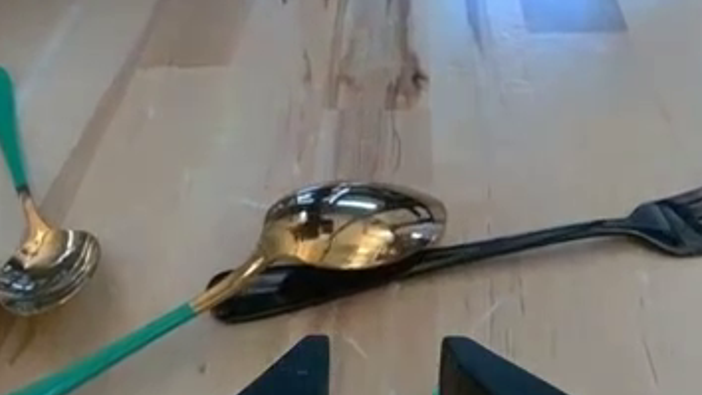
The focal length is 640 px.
Between the green-handled spoon at <336, 229> and the spot at <441, 161>, the one closer to the camera is the green-handled spoon at <336, 229>.
Looking through the camera, the spot at <510, 175> is about 9.3 in away.
The range offset of the spot at <631, 20> beyond the spot at <399, 328> is 4.7 in.
Going straight from the green-handled spoon at <336, 229> to the spot at <631, 20> covers 7.6 in.
The nearer to the camera, of the spot at <633, 261> and the spot at <119, 380>, is the spot at <119, 380>.
Straight-line distance, the spot at <399, 328> to the spot at <272, 300>: 1.5 in.
Measured from the camera, the spot at <272, 300> is 7.6 in away.
